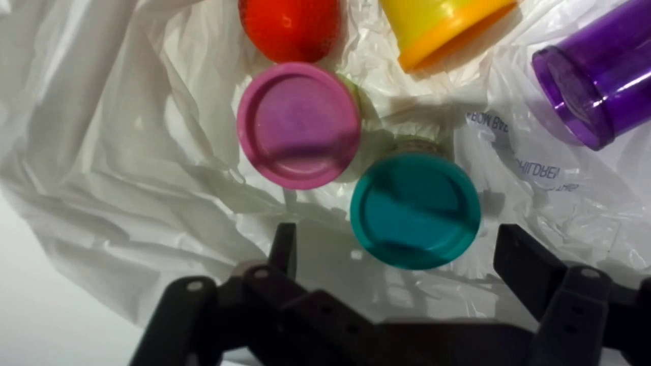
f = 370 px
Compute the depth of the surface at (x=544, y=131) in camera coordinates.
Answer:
roughly 16.1 centimetres
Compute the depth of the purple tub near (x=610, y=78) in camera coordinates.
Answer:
roughly 12.9 centimetres
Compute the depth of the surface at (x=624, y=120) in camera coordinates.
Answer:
roughly 13.4 centimetres
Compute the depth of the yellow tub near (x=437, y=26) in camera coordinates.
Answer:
roughly 13.1 centimetres
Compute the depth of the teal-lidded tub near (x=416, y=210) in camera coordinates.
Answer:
roughly 15.2 centimetres
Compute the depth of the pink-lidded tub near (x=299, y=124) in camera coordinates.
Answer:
roughly 15.1 centimetres
